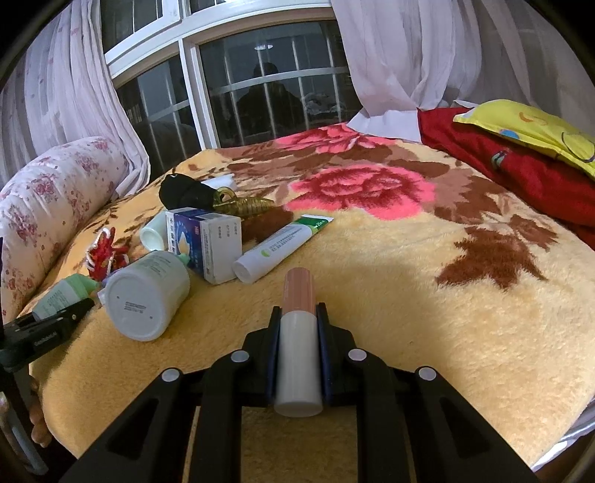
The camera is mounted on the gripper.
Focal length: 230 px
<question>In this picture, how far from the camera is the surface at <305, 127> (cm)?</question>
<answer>Approx. 66.0 centimeters</answer>
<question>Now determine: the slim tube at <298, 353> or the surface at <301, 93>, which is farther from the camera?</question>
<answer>The surface at <301, 93></answer>
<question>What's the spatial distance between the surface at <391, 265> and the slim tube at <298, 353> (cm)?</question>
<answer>Approx. 9.8 centimeters</answer>
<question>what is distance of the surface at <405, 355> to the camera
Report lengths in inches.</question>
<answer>Approx. 3.4 inches</answer>
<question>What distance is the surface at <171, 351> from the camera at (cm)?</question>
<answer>Approx. 11.0 centimeters</answer>
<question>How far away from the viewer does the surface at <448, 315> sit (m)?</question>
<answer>Approx. 0.094 meters</answer>
